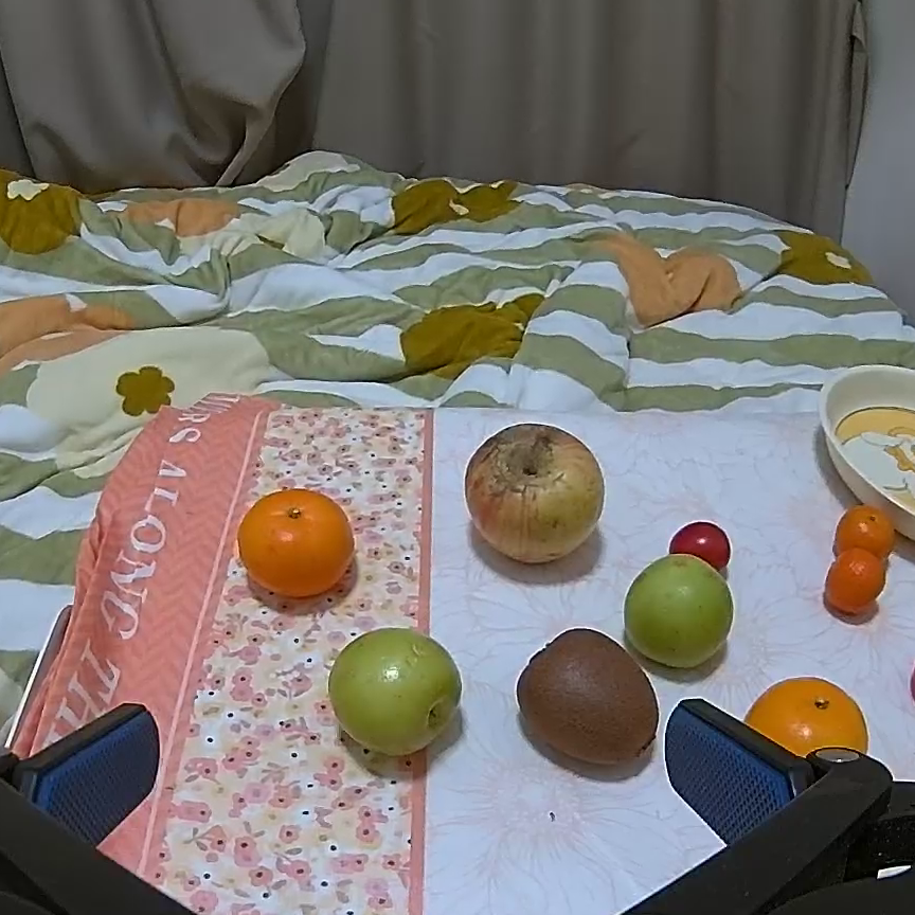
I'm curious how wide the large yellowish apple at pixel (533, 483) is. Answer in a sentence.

I'd say 2.7 in.

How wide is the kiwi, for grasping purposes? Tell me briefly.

Best guess: 2.4 in.

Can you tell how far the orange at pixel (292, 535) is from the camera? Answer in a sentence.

That's 15.1 in.

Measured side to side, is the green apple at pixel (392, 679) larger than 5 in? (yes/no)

no

